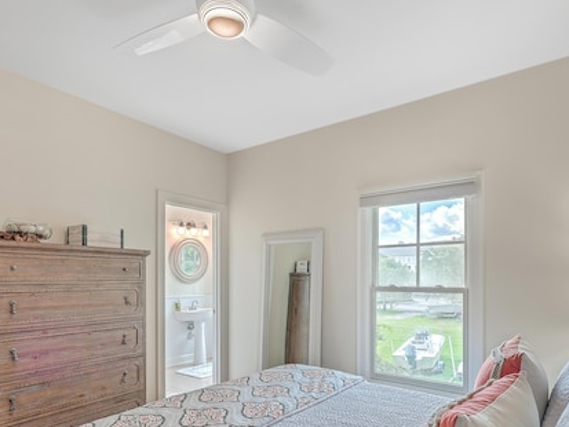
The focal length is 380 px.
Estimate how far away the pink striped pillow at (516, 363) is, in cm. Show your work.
Endpoints: (481, 365), (549, 398)
True size: about 26.3 cm
Size in pixels = sqrt((549 - 481)^2 + (398 - 365)^2) = 76 px
Distance = focal length * true size / size in pixels = 380 * 26.3 / 76 = 131.5 cm
